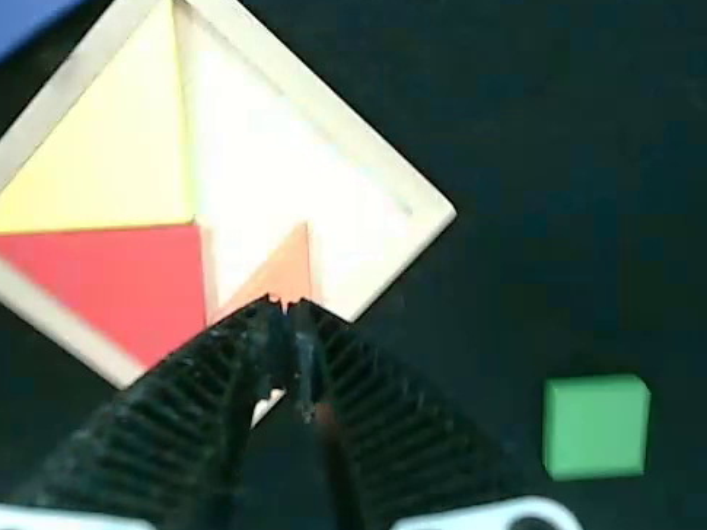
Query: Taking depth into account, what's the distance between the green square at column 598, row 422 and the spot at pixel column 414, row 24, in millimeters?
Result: 158 mm
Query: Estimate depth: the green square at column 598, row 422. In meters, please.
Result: 0.252 m
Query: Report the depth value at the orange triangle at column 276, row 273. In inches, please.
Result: 8.9 in
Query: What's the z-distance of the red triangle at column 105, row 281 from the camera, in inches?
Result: 8.6 in
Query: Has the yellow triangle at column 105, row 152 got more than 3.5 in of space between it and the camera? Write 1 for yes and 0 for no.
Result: 1
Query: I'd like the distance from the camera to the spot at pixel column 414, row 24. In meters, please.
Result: 0.211 m
